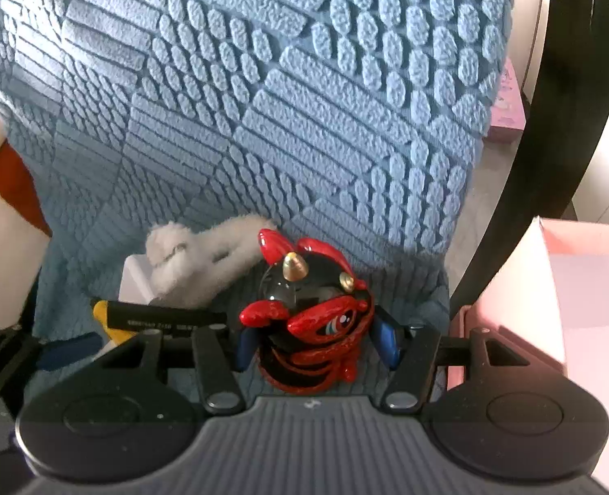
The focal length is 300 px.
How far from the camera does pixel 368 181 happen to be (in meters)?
0.141

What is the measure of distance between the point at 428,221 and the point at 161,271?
0.171 metres

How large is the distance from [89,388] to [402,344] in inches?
3.62

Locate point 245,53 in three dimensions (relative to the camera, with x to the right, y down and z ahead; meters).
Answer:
(-0.025, -0.079, 0.103)

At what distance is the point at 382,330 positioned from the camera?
0.110 meters

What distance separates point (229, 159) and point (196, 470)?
0.144m

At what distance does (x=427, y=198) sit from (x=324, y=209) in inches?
2.18

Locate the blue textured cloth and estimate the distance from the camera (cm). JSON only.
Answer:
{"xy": [309, 111], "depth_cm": 11.9}

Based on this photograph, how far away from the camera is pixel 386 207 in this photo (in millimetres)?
152

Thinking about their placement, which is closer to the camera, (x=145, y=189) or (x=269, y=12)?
(x=269, y=12)

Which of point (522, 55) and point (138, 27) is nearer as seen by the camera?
point (138, 27)

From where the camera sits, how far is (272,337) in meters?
0.117

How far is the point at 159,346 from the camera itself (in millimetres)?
78

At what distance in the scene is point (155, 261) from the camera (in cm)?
19.0

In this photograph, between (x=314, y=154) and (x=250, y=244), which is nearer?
(x=314, y=154)

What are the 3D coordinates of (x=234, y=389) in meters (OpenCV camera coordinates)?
(-0.016, 0.032, 0.061)

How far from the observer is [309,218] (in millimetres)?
173

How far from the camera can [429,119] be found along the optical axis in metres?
0.107
